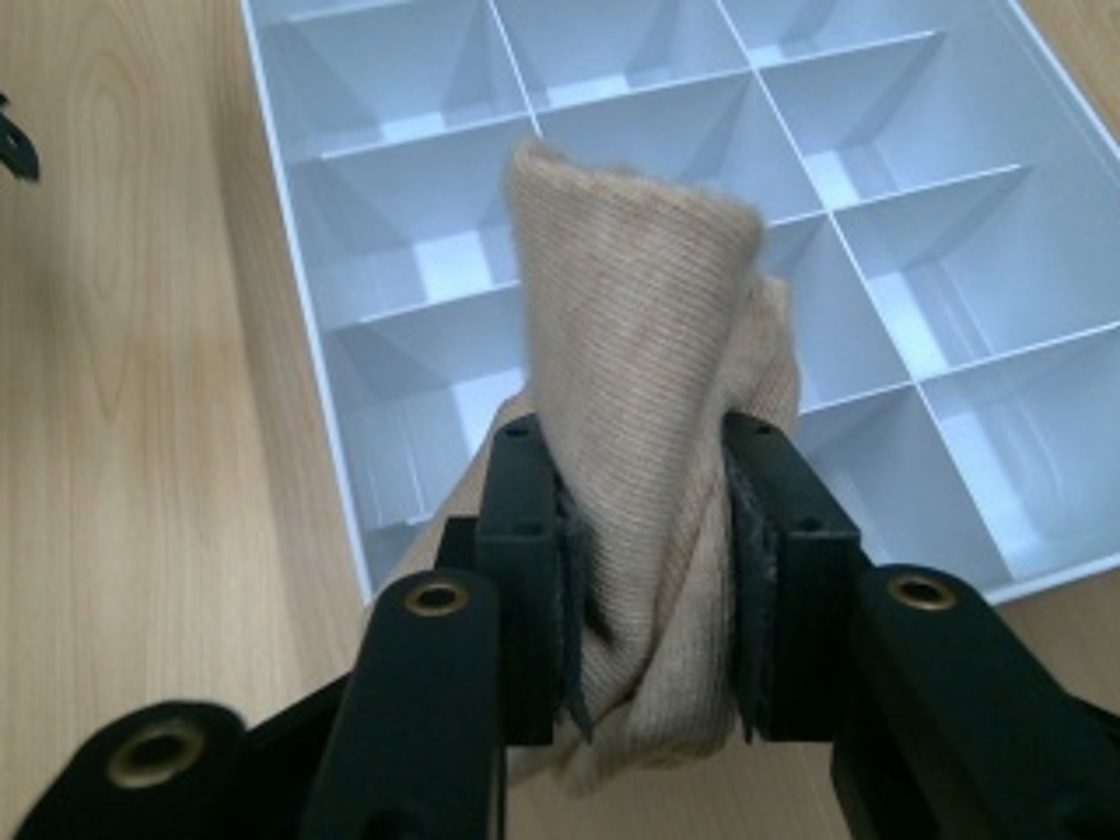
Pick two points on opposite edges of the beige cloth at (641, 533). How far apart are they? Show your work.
Actual size ≈ 6.0 cm
Edges: (631, 763), (657, 183)
Size in pixels = √((657 − 631)² + (763 − 183)²) = 581 px
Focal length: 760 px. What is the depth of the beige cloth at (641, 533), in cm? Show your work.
Depth = focal length × actual size / size in pixels = 760 × 6.0 / 581 = 7.8 cm
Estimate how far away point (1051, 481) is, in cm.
26.2
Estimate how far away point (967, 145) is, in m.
0.27
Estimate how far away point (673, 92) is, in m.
0.26
